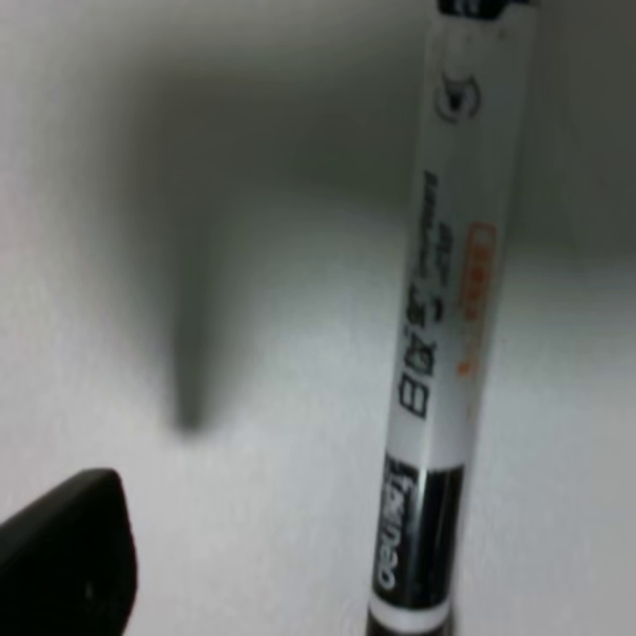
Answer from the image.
Q: lateral delta fingertips to the pen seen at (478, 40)
A: Right: 0.003 m.
Q: how far till the fingertips are even with the pen
A: 0.013 m.
